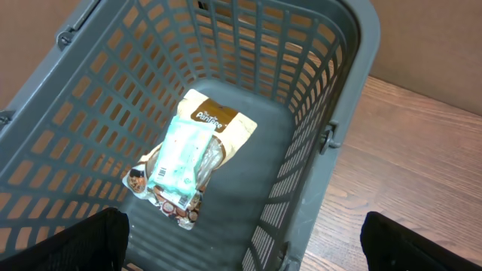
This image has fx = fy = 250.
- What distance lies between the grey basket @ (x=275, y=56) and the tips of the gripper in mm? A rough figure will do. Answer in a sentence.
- The distance from the fingertips to the grey basket is 308 mm.
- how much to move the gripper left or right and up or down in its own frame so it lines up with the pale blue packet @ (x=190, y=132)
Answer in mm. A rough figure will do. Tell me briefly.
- You'd move 89 mm left and 108 mm down.
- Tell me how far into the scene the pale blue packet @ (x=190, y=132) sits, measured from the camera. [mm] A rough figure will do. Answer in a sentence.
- Relative to the camera, the pale blue packet sits at a depth of 420 mm.
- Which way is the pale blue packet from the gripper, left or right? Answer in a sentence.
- To reach the pale blue packet, the hand has to go left.
